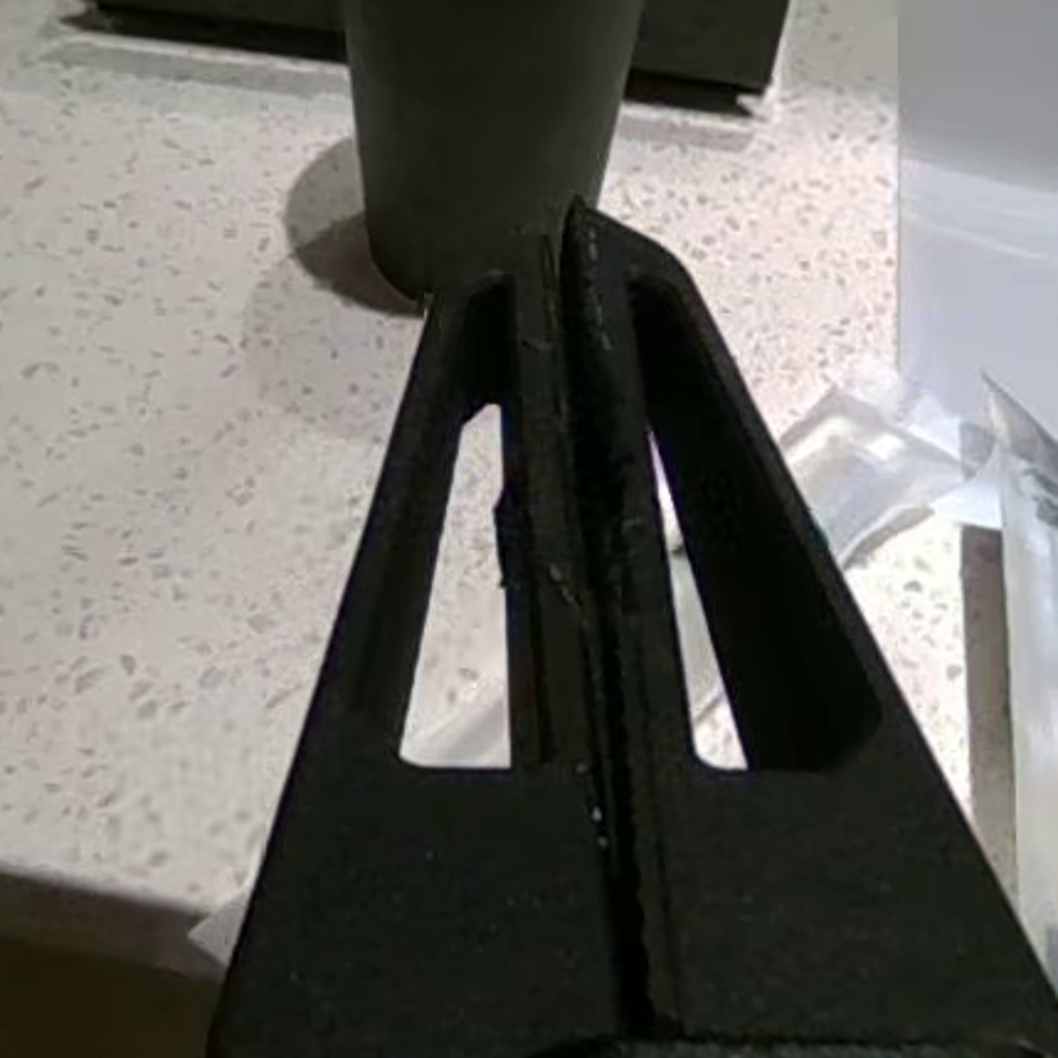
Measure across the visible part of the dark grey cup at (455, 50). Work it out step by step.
Actual span ≈ 6.8 cm
Edge pixels: (348, 63), (639, 30)
Span in pixels = √((639 − 348)² + (63 − 30)²) = 293 px
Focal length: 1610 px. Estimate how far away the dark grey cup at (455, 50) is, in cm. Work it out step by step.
Distance = focal length × actual span ÷ span in pixels = 1610 × 6.8 ÷ 293 = 37.4 cm
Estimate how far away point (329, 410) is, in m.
0.400
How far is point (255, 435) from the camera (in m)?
0.394
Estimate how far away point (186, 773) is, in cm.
33.4
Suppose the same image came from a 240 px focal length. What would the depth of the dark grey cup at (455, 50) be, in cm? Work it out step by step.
Distance = focal length × actual span ÷ span in pixels = 240 × 6.8 ÷ 293 = 5.6 cm
